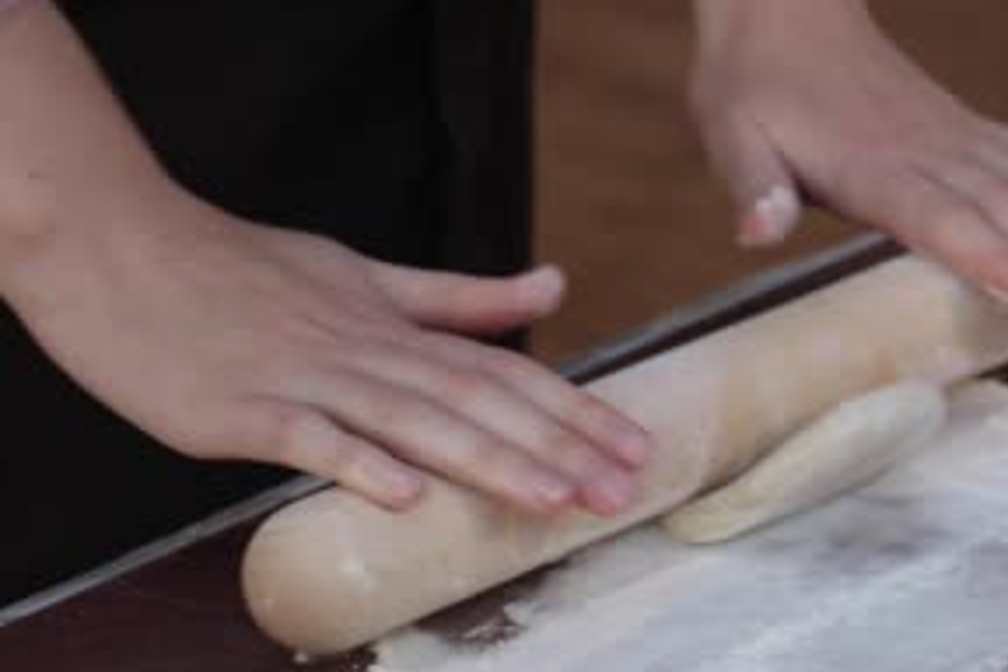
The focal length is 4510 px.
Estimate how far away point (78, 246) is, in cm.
150.2
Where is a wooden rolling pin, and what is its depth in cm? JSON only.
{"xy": [691, 428], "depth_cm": 151.5}
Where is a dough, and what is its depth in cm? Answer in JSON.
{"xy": [817, 463], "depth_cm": 150.6}
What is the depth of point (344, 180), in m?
1.838
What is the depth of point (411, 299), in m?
1.552
